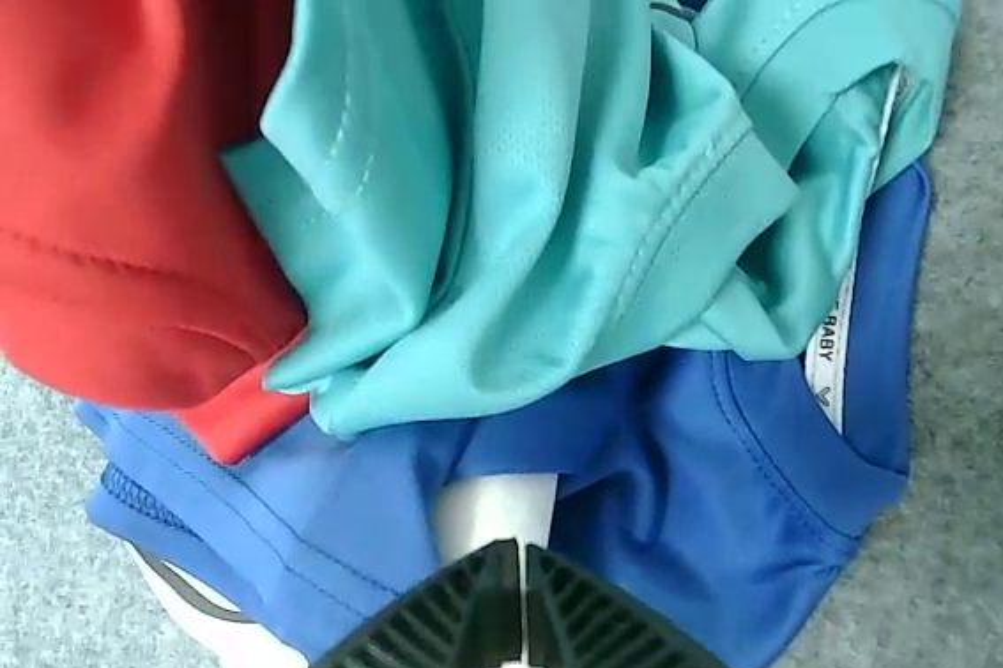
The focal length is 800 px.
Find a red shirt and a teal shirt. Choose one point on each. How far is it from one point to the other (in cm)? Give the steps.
Red shirt: at (122, 197), depth: about 12.3 cm
Teal shirt: at (531, 197), depth: about 14.4 cm
Gap in the image plane: about 6.2 cm
Depth gap = 14.4 - 12.3 = 2.1 cm
Straight-line distance = sqrt(gap in the image plane^2 + depth gap^2) = sqrt(6.2^2 + 2.1^2) = 6.5 cm
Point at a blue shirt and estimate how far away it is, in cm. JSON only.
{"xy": [708, 493], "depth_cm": 22.5}
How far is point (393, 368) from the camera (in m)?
0.155
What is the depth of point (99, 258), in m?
0.125
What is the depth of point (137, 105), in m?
0.119
